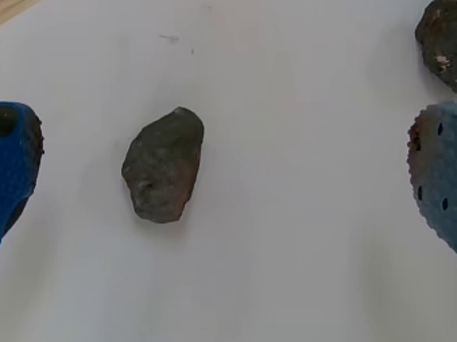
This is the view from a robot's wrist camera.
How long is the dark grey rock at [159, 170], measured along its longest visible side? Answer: about 3.0 cm
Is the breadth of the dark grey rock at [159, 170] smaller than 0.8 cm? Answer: no
